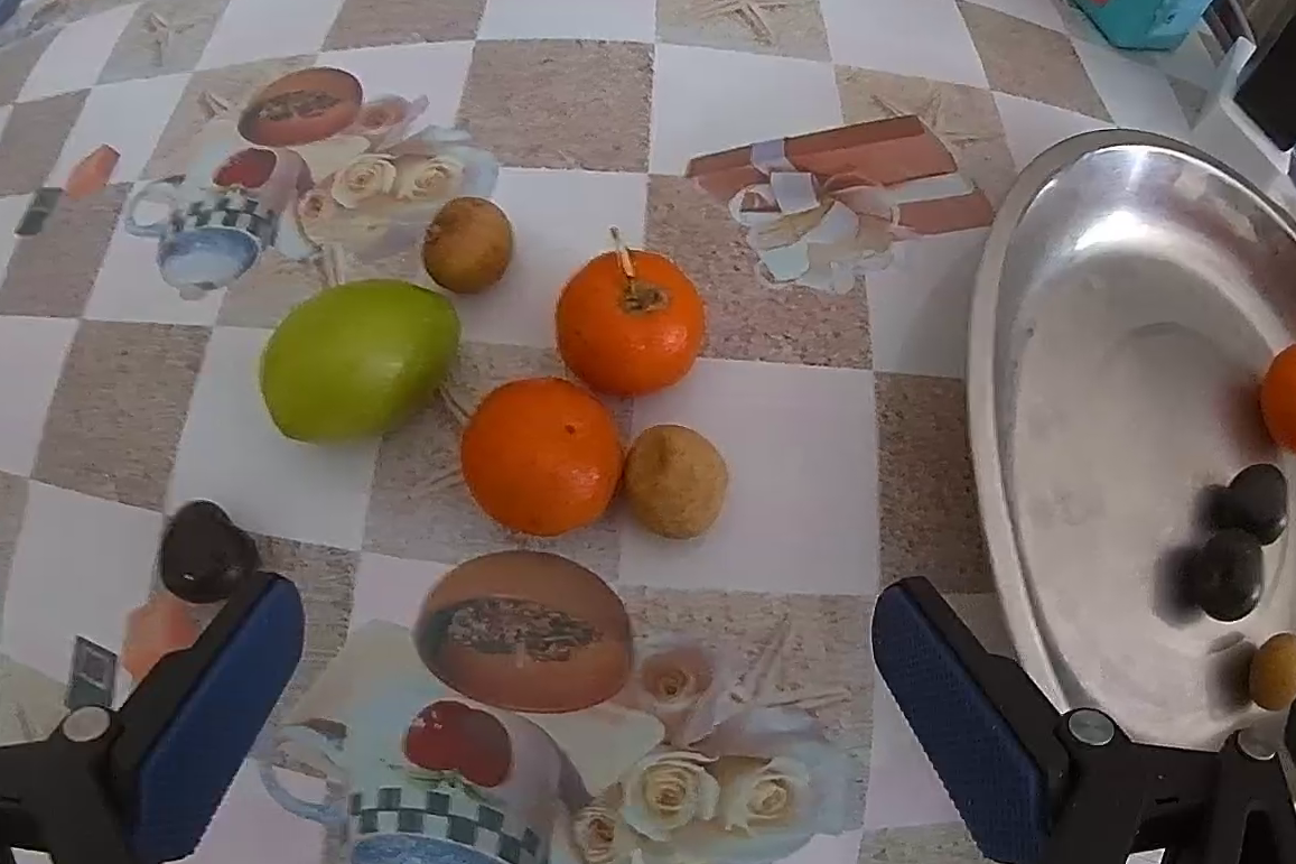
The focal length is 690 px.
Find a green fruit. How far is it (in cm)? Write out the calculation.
Position in the image: (361, 352)
Opposite edges: (356, 282), (363, 437)
Apparent size = √((363 − 356)² + (437 − 282)²) = 155 px
True size ≈ 3.8 cm
Distance from the camera = focal length × true size ÷ apparent size = 690 × 3.8 ÷ 155 = 16.9 cm
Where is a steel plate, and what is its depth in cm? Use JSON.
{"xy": [1139, 287], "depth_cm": 18.2}
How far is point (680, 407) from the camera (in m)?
0.18
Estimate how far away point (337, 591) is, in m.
0.16
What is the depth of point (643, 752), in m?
0.14
